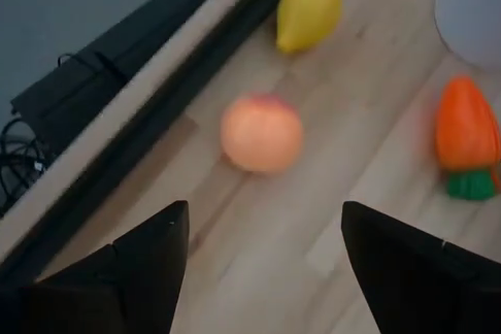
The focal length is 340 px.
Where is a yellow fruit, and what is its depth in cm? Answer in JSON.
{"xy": [311, 0], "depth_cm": 22.2}
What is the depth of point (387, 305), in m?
0.082
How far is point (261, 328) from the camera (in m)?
0.229
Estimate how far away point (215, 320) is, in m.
0.225
